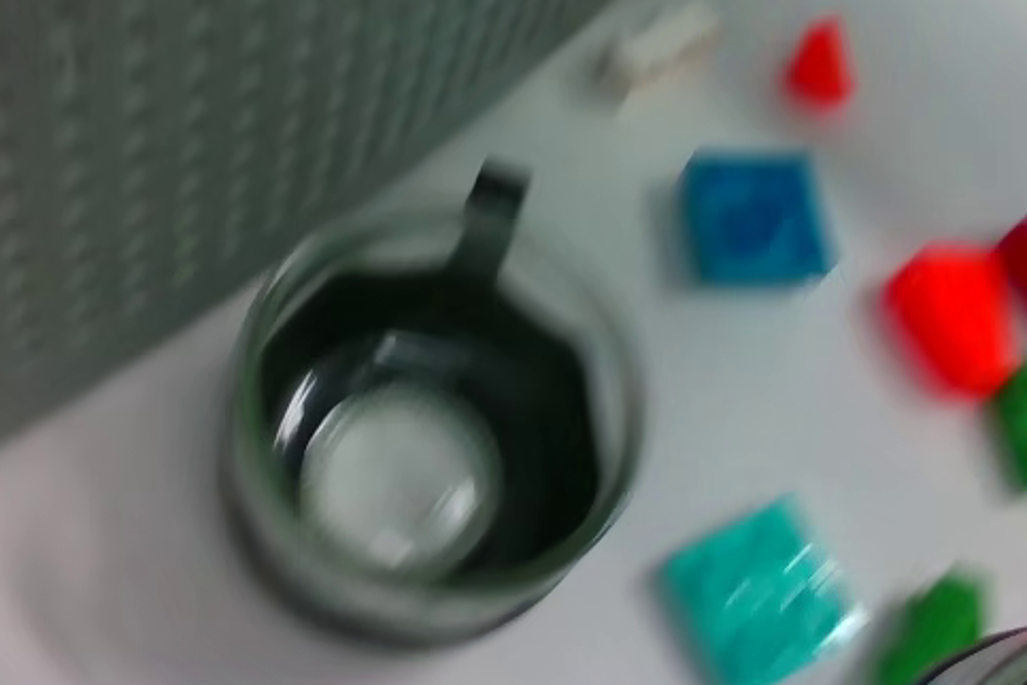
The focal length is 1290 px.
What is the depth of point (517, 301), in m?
0.269
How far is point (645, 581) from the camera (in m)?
0.276
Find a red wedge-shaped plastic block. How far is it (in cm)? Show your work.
Pixel: (951, 303)
Edges: (921, 251), (1005, 379)
Apparent span = sqrt((1005 - 921)^2 + (379 - 251)^2) = 153 px
Actual span ≈ 3.6 cm
Distance = focal length * actual span / apparent span = 1290 * 3.6 / 153 = 30.4 cm
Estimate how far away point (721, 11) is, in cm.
36.6
